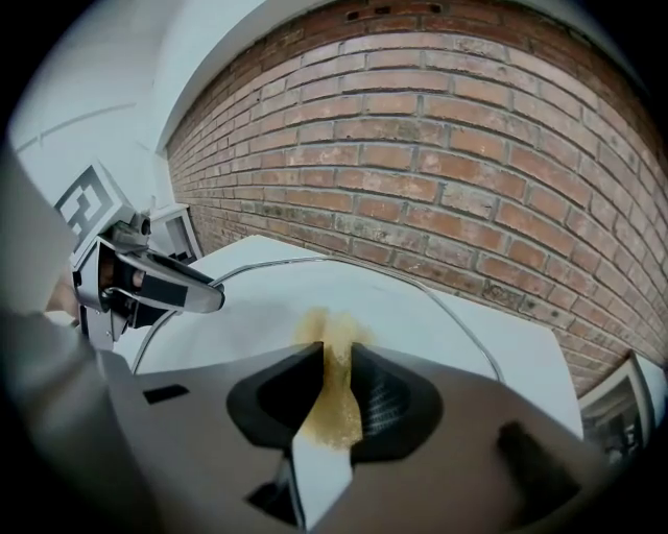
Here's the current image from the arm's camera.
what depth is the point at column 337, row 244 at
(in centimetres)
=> 46.9 centimetres
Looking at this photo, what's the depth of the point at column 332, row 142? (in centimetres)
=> 33.2 centimetres
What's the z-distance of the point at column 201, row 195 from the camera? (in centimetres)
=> 83.5 centimetres
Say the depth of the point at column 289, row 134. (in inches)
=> 14.6 inches
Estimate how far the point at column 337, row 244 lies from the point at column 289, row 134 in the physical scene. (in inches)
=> 14.3 inches
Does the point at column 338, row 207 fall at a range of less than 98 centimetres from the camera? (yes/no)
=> yes
